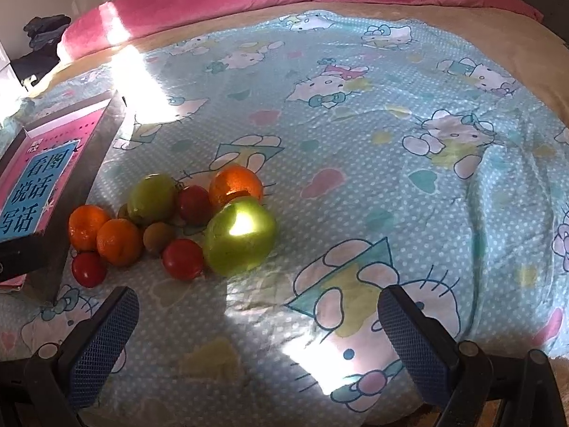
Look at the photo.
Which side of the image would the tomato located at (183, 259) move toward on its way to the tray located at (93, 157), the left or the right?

left

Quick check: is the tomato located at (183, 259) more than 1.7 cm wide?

yes

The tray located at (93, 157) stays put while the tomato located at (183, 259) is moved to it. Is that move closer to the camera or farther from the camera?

farther

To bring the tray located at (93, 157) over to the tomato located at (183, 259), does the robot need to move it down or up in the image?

down

